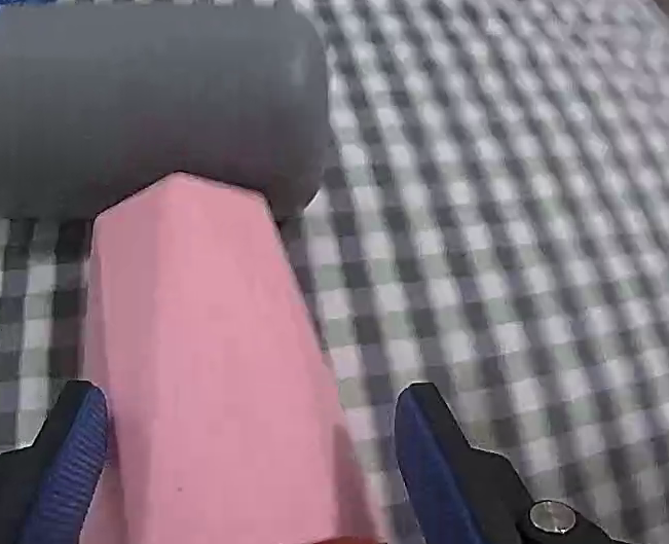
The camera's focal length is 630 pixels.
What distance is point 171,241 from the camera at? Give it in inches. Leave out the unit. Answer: 5.7
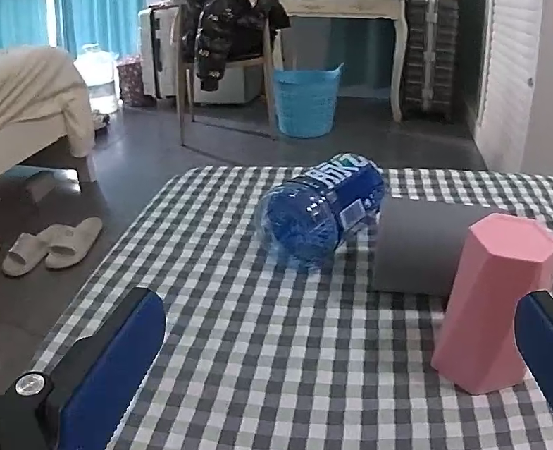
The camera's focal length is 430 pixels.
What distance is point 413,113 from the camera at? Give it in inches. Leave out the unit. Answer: 93.4
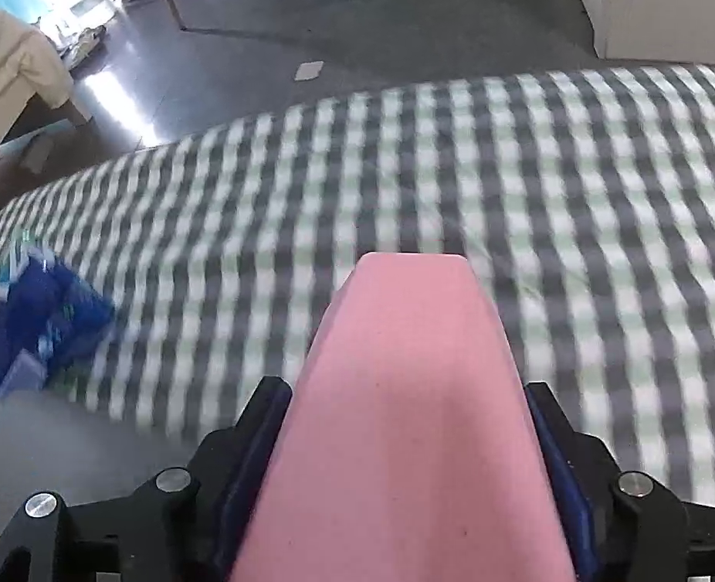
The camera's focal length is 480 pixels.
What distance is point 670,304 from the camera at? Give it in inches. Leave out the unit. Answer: 6.1
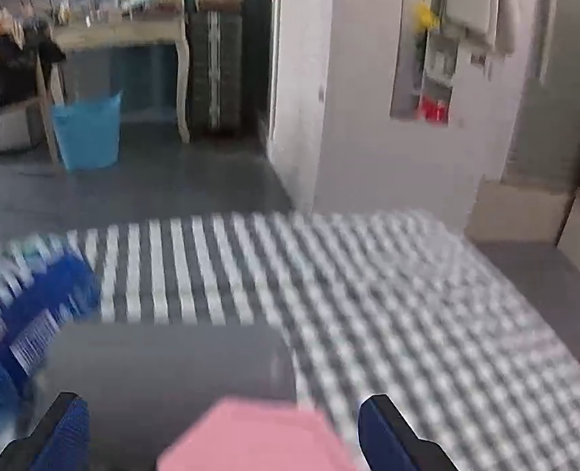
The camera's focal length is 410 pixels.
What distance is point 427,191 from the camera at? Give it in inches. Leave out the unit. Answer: 52.8
